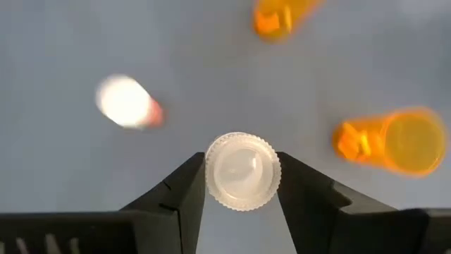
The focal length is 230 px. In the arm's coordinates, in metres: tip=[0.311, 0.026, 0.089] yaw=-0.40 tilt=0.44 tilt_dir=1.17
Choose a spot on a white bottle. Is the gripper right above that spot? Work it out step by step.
White bottle: at (243, 171)
Going straight down, the gripper lands at: (246, 164)
Offset right in the picture ≈ -0.002 m
Offset up in the picture ≈ -0.002 m
Picture right, in the arm's axes = (cos(yaw), sin(yaw)) = (cos(-0.40), sin(-0.40)) = (0.921, -0.389)
Picture up, in the arm's axes = (-sin(yaw), cos(yaw)) = (0.389, 0.921)
Move = offset right × picture right + offset up × picture up = -0.002 × (0.921, -0.389) + (-0.002) × (0.389, 0.921) = (-0.003, -0.001) m
Target = tip + move = (0.311, 0.026) + (-0.003, -0.001) = (0.308, 0.025) m
Distance to move = √((-0.003)² + (-0.001)²) = 0.003 m
Lined up (within 0.02 m)? 0.003 < 0.02, so yes
